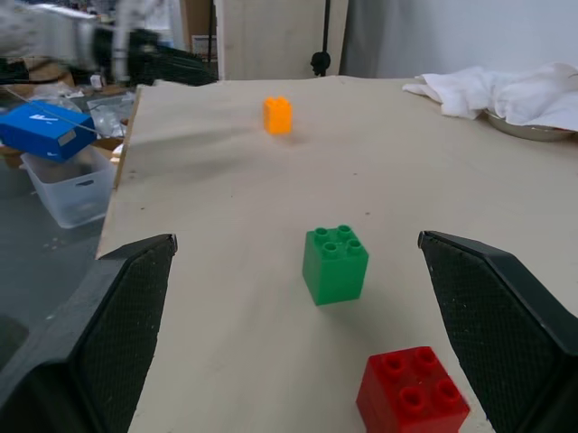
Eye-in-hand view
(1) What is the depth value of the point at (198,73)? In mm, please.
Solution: Roughly 406 mm
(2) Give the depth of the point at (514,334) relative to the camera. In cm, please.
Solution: Roughly 6.5 cm
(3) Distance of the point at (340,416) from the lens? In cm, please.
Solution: Roughly 17.2 cm
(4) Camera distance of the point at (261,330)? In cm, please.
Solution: Roughly 21.4 cm
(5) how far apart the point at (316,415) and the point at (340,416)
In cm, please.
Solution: Roughly 1.2 cm
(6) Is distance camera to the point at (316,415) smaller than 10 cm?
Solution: No
